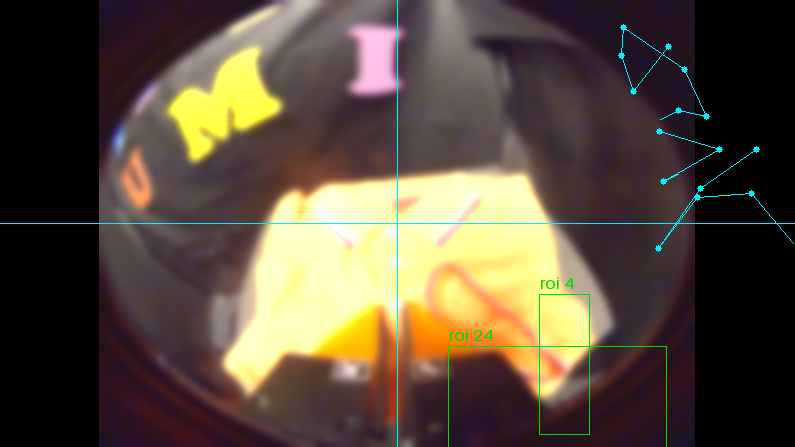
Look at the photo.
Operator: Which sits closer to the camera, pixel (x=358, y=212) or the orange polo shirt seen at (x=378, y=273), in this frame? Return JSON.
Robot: {"value": "orange polo shirt seen at (x=378, y=273)"}
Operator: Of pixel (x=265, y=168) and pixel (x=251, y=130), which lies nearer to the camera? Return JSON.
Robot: {"value": "pixel (x=251, y=130)"}
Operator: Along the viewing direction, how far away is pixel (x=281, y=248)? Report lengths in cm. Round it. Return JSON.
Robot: {"value_cm": 19}
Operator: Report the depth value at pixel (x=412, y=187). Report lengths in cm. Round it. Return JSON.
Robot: {"value_cm": 26}
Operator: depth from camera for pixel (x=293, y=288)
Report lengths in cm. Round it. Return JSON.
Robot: {"value_cm": 16}
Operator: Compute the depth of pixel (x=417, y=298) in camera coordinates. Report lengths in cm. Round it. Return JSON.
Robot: {"value_cm": 15}
